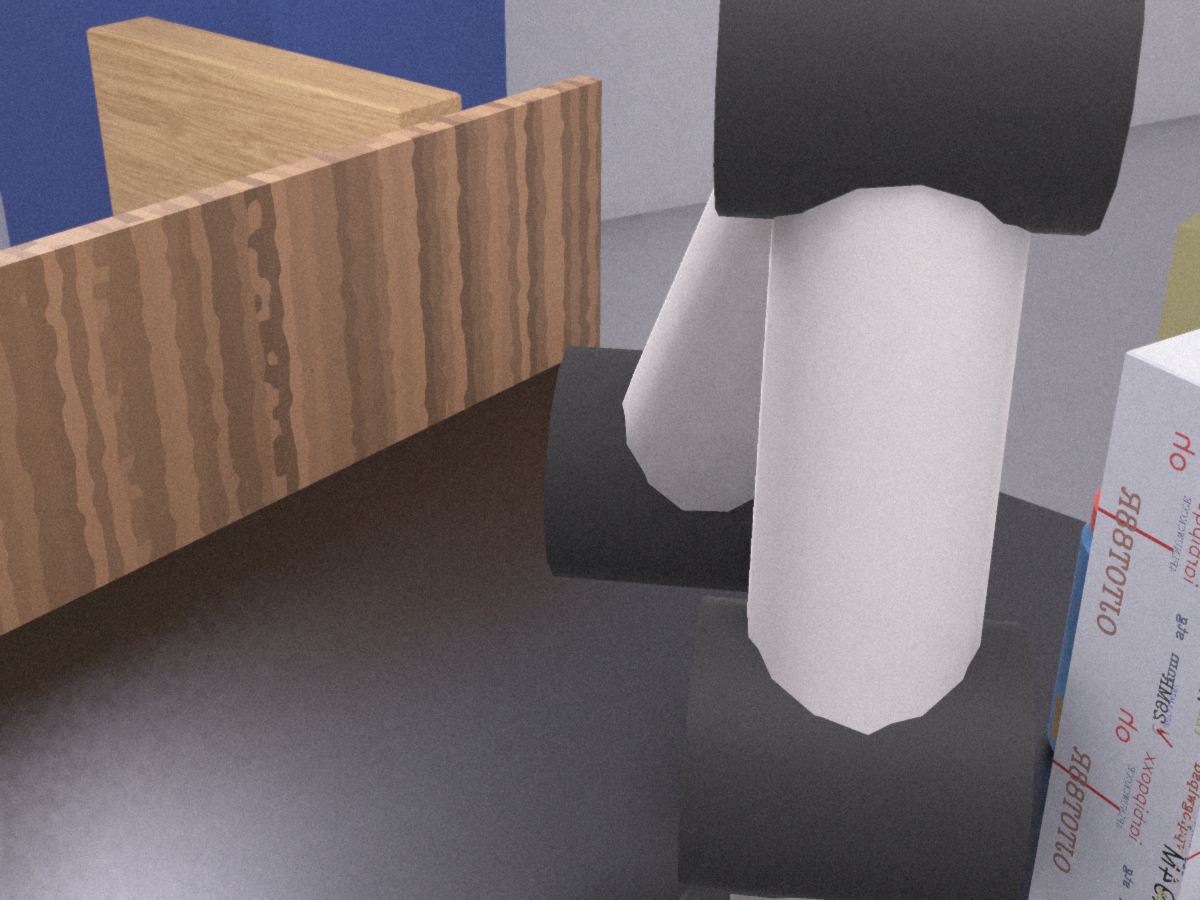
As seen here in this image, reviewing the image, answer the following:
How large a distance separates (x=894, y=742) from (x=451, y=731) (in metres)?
0.324

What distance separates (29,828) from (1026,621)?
1.703 feet

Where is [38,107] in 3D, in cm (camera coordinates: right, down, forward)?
(-91.6, -55.9, 257.4)

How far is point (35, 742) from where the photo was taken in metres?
0.766

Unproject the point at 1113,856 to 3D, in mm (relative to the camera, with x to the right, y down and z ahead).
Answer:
(170, 135, 523)

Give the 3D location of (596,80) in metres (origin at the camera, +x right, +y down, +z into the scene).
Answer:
(-0.002, -0.256, 1.093)

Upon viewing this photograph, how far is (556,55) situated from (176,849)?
290.6 cm

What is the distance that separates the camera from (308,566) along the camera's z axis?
35.75 inches

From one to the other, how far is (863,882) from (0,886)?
15.14 inches

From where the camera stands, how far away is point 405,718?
784mm

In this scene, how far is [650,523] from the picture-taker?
0.639 meters

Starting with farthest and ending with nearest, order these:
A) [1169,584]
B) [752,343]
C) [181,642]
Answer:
[181,642], [752,343], [1169,584]

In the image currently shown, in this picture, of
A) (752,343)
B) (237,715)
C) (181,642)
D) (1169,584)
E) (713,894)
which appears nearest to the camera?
(1169,584)

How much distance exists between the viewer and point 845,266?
45.5cm

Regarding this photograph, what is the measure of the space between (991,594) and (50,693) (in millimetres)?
508

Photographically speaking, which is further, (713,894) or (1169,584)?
(713,894)

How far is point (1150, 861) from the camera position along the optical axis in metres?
0.509

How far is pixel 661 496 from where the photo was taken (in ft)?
2.084

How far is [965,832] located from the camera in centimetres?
49.8

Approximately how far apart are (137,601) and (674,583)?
1.162ft

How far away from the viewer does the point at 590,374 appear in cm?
65.3

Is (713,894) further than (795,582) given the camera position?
Yes
